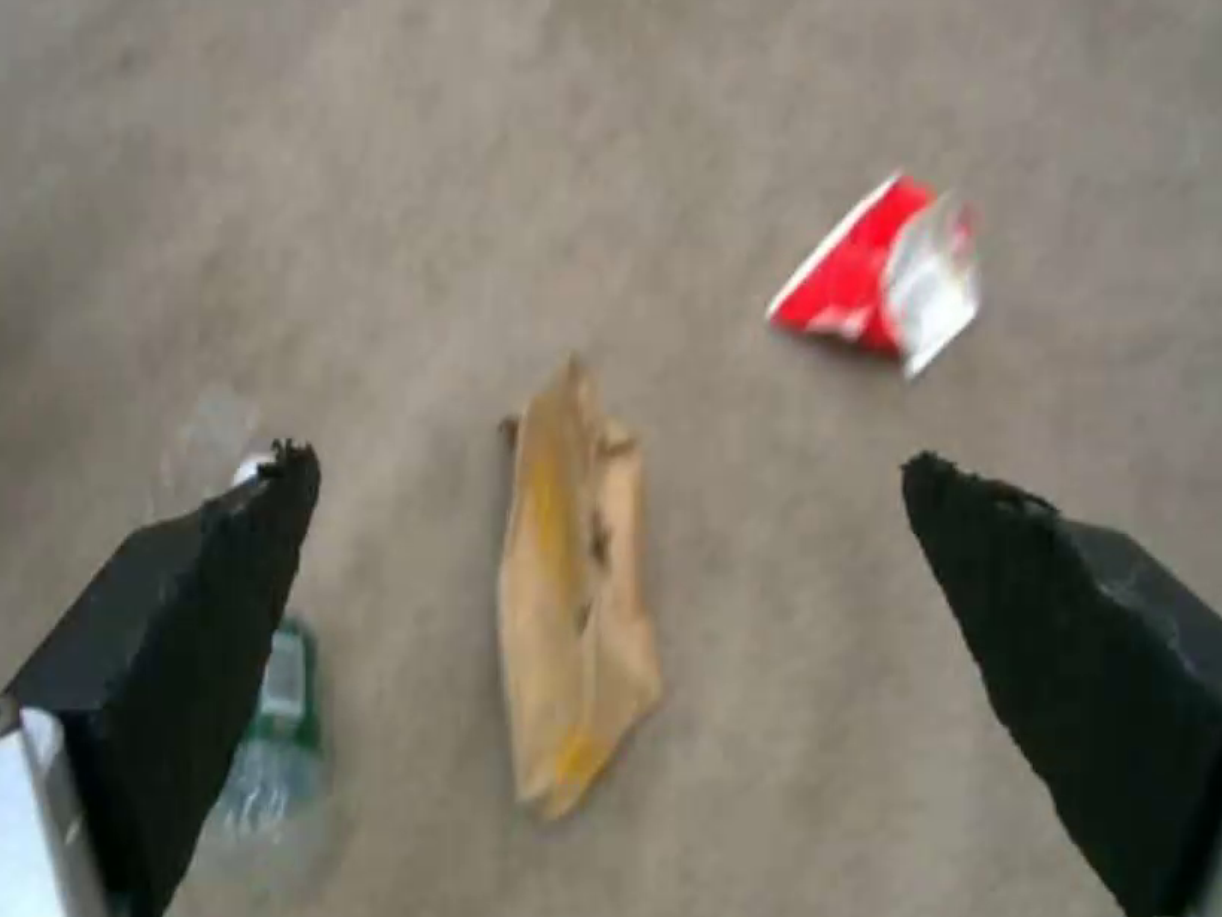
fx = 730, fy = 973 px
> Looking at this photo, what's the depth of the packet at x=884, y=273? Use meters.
Approximately 0.499 m.
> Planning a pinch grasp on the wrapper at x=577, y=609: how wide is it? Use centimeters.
8.2 cm or so.
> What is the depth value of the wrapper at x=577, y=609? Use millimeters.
369 mm.
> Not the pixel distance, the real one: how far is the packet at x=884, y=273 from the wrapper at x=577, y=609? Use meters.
I'd say 0.296 m.
